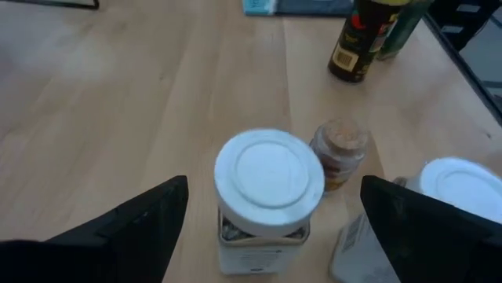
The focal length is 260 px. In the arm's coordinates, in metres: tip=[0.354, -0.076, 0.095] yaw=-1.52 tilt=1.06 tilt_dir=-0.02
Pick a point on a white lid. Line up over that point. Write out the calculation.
White lid: at (269, 174)
Where the gripper would land: (276, 188)
Gap right in the image ~ -0.005 m
Gap up in the image ~ -0.001 m
Image right, in the arm's axes = (cos(yaw), sin(yaw)) = (cos(-1.52), sin(-1.52)) = (0.051, -0.999)
Image up, in the arm's axes = (-sin(yaw), cos(yaw)) = (0.999, 0.051)
Move = gap right * image right + gap up * image up = -0.005 * (0.051, -0.999) + (-0.001) * (0.999, 0.051) = (-0.001, 0.005) m
New position = tip + move = (0.354, -0.076) + (-0.001, 0.005) = (0.353, -0.071) m
Length of the move = sqrt((-0.001)**2 + 0.005**2) = 0.005 m
Lined up already (within 0.02 m)? 0.005 < 0.02, so yes
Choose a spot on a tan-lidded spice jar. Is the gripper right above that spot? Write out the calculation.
Tan-lidded spice jar: at (339, 144)
Where the gripper would land: (276, 188)
Gap right in the image ~ 0.053 m
Gap up in the image ~ 0.056 m
Image right, in the arm's axes = (cos(yaw), sin(yaw)) = (cos(-1.52), sin(-1.52)) = (0.051, -0.999)
Image up, in the arm's axes = (-sin(yaw), cos(yaw)) = (0.999, 0.051)
Move = gap right * image right + gap up * image up = 0.053 * (0.051, -0.999) + 0.056 * (0.999, 0.051) = (0.059, -0.050) m
New position = tip + move = (0.354, -0.076) + (0.059, -0.050) = (0.413, -0.126) m
Length of the move = sqrt(0.059**2 + (-0.050)**2) = 0.077 m
Lined up (within 0.02 m)? 0.077 >= 0.02, so no
